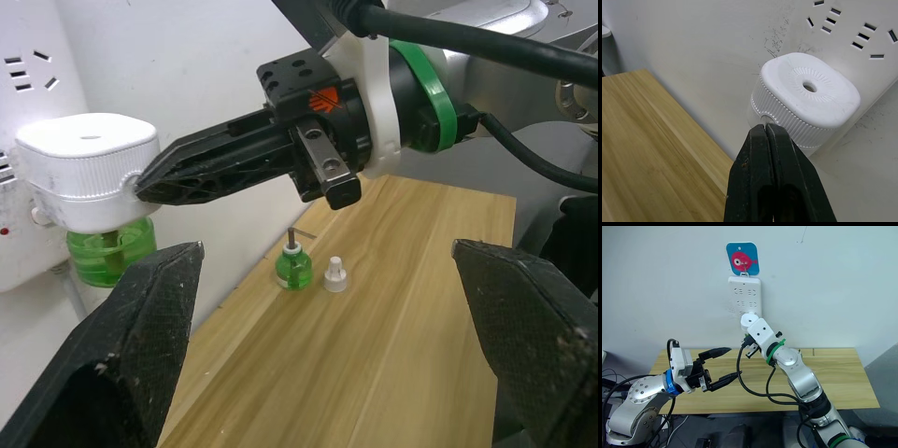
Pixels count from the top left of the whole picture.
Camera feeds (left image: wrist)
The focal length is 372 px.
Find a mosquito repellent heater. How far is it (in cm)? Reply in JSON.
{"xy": [87, 165], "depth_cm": 15.7}
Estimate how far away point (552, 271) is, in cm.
7.4
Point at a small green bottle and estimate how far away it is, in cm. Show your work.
Location: (294, 266)
Edges: (276, 258), (310, 258)
Size in pixels = 310 − 276 = 34 px
True size ≈ 4.0 cm
Distance from the camera = focal length × true size ÷ size in pixels = 372 × 4.0 ÷ 34 = 43.8 cm
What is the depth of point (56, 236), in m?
0.218
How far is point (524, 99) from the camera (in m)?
0.170
